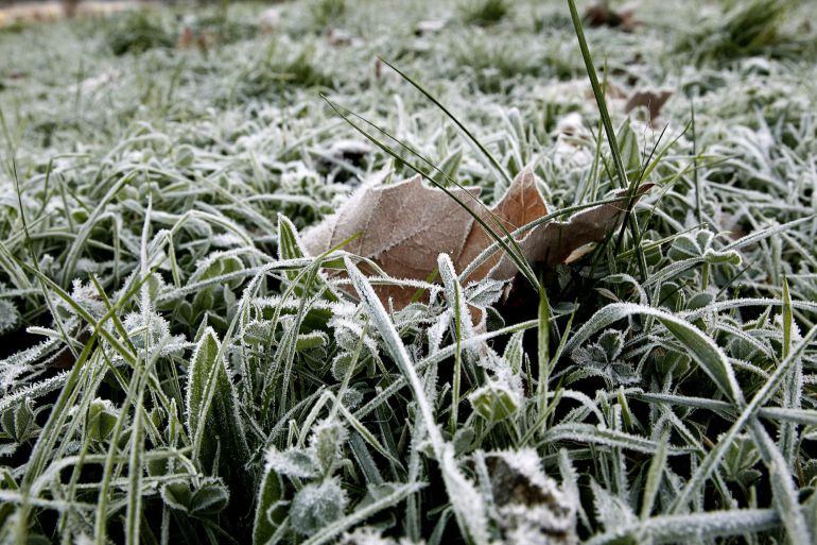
The distance between the lens and the dead leaf fragment near column 455, row 232 is 28.5 cm.
In this image, the depth of the green leaf near column 680, row 335 is roughly 22.6 cm.
The grass clump near column 139, row 33 lies at a distance from the green leaf near column 680, row 335 of about 99.4 cm.
The segment joining the dead leaf fragment near column 455, row 232 and the point at column 697, row 80 has a length of 44.6 cm.
In the depth comparison of the grass clump near column 139, row 33 and the point at column 343, row 167, the closer one is the point at column 343, row 167.
